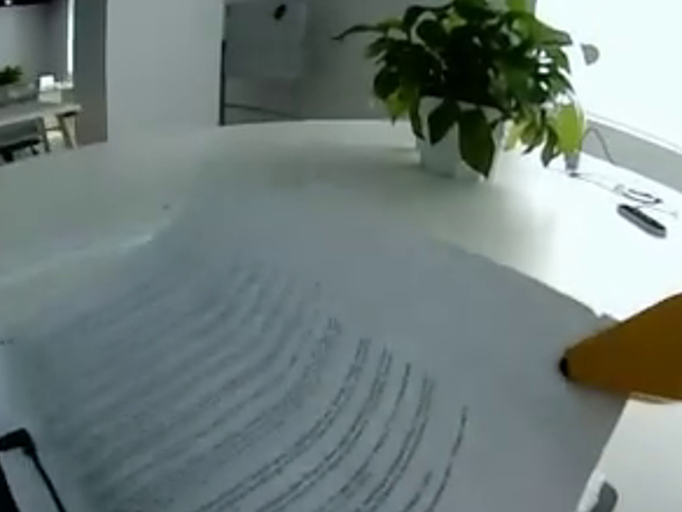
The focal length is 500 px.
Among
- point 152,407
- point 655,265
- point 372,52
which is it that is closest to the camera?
point 152,407

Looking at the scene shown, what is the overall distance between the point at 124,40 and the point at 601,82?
239.7 cm

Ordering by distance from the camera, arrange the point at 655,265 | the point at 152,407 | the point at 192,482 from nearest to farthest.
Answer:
the point at 192,482 < the point at 152,407 < the point at 655,265

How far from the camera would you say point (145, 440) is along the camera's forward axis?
0.188m

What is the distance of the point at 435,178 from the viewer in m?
0.766

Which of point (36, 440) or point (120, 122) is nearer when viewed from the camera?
point (36, 440)

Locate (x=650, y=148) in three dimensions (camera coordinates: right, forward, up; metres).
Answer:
(1.366, 1.870, 0.565)

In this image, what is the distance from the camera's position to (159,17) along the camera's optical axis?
2459 mm

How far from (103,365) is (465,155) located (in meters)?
0.604

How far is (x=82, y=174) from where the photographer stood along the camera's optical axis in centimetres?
68.7

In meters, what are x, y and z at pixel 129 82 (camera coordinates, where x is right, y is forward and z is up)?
(-1.139, 2.486, 1.033)

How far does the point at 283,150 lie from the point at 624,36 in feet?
6.395

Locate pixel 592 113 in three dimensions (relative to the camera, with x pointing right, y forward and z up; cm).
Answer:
(117.4, 207.2, 73.9)

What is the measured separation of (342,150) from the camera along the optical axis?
90.4 cm

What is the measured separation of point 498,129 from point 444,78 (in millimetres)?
112

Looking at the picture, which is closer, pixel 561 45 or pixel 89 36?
pixel 561 45

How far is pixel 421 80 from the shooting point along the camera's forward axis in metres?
0.737

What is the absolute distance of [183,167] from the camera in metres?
0.713

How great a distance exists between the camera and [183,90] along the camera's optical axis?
9.066 feet

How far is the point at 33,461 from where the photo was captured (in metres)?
0.170

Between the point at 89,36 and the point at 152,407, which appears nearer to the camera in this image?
the point at 152,407

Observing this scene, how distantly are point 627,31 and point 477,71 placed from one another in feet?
5.964

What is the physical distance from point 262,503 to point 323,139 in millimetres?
918
